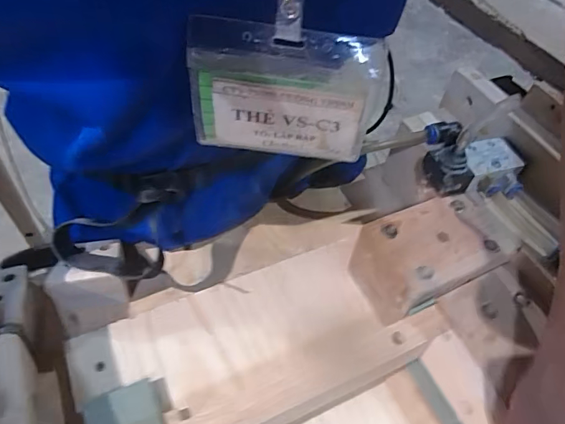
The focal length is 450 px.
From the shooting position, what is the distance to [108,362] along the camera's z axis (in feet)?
1.102

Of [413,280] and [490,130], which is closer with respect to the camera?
[413,280]

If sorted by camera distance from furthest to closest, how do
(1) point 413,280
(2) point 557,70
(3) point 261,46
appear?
(2) point 557,70 > (1) point 413,280 > (3) point 261,46

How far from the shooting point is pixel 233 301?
14.69 inches

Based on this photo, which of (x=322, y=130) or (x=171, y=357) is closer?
(x=322, y=130)

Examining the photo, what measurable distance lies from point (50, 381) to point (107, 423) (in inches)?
2.69

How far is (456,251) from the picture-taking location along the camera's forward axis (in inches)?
13.12

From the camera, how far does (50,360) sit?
345 mm

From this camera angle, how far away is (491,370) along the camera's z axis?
0.973 ft

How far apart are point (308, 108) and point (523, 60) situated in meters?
0.270

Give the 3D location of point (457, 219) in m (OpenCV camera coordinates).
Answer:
(0.138, 0.006, 0.352)

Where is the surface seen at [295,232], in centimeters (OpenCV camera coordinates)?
(1.3, 2.0, 44.1)

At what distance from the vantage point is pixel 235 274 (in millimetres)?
405

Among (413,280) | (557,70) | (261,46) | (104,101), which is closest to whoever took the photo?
(261,46)

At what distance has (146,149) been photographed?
297 millimetres

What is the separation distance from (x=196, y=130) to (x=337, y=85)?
92 millimetres

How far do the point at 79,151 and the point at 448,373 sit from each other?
0.968 feet

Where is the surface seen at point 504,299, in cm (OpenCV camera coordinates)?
(16.3, 6.4, 32.8)

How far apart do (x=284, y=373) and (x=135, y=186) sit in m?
0.190

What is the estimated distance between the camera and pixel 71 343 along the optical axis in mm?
339

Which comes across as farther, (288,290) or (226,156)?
(288,290)

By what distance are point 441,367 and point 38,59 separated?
312 mm

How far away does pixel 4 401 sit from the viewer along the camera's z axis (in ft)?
0.860
